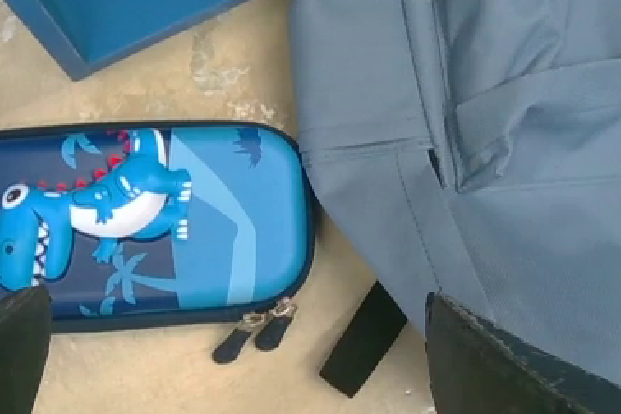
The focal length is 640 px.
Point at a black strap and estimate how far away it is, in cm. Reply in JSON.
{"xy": [378, 322], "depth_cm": 33.9}
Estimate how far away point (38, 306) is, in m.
0.14
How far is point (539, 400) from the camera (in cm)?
8.5
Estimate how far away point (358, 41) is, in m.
0.32
